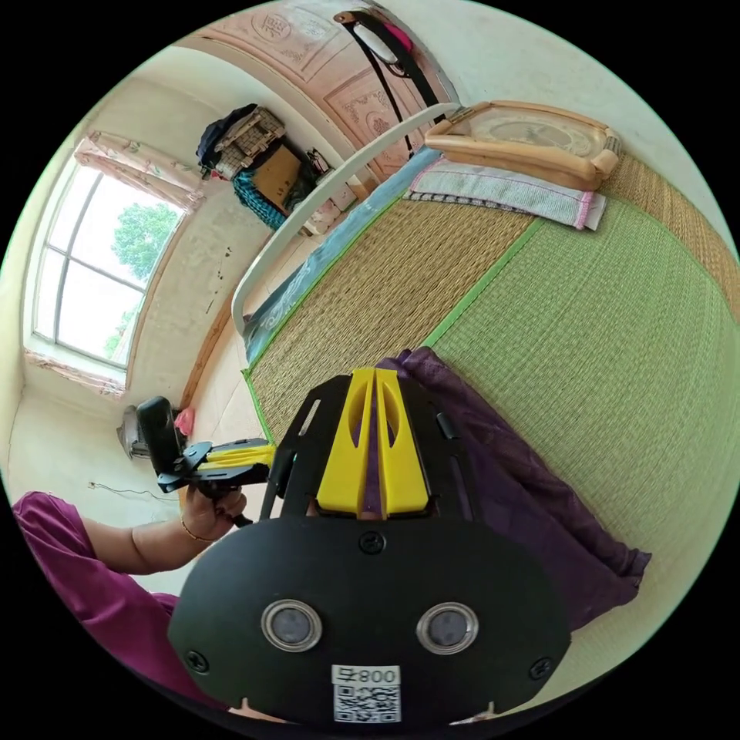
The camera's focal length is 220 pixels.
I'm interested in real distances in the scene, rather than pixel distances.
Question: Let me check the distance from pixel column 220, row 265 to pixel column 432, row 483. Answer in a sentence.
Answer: My estimate is 3.34 metres.

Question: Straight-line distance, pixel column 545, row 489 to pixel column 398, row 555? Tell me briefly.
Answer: 0.23 metres or so.

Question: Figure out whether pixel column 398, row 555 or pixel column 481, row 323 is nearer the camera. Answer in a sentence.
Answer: That would be pixel column 398, row 555.

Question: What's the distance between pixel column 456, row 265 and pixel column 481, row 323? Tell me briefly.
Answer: 0.12 metres

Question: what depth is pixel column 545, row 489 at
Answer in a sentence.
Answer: Its depth is about 0.17 metres.

